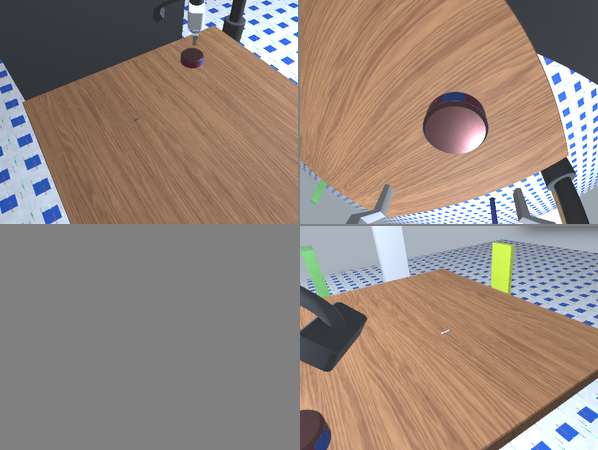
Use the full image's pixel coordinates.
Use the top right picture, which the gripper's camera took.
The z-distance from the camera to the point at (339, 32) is 15.3 cm.
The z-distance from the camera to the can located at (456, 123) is 17.7 cm.
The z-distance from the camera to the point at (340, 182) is 38.8 cm.
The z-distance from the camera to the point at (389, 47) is 16.7 cm.
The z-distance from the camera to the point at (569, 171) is 25.1 cm.
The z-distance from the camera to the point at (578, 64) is 35.3 cm.
